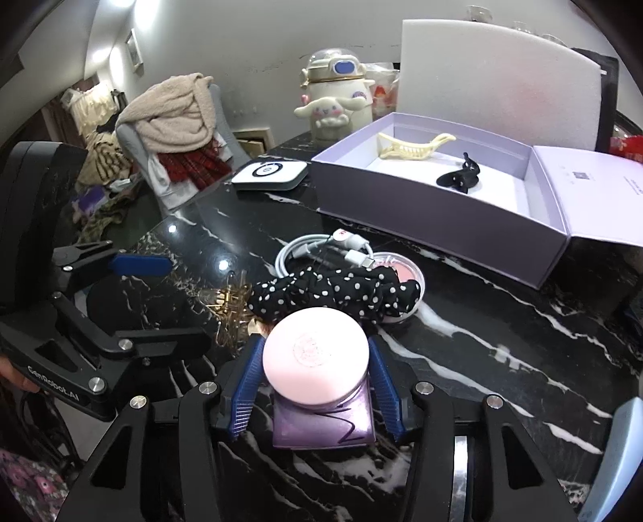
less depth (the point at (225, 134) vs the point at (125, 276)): the point at (125, 276)
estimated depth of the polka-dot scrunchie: 5.1 in
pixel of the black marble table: (482, 321)
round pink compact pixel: (316, 361)
